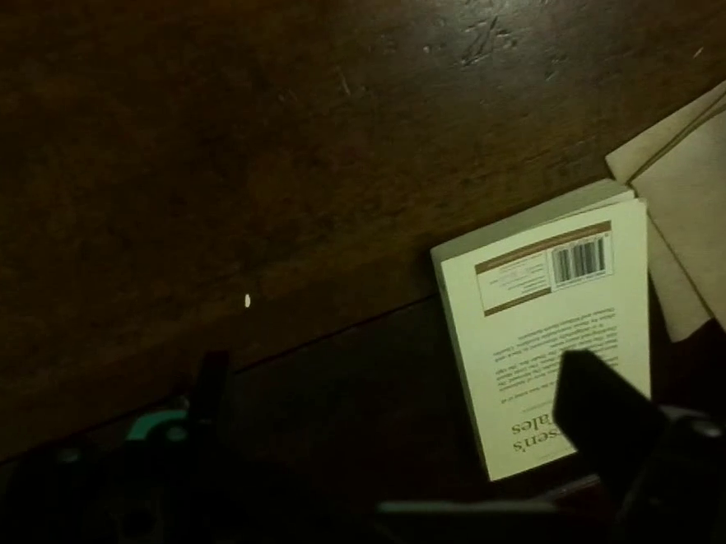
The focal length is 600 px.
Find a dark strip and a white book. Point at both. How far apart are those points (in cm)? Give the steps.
Dark strip: at (356, 392), depth ≈ 43.2 cm
White book: at (546, 329), depth ≈ 40.1 cm
Gap in the image plane ≈ 13.1 cm
Depth gap = 43.2 - 40.1 = 3.1 cm
Straight-line distance = √(gap in the image plane² + depth gap²) = √(13.1² + 3.1²) = 13.5 cm
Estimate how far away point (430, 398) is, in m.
0.443
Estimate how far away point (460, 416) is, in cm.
45.3
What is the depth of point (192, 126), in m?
0.350
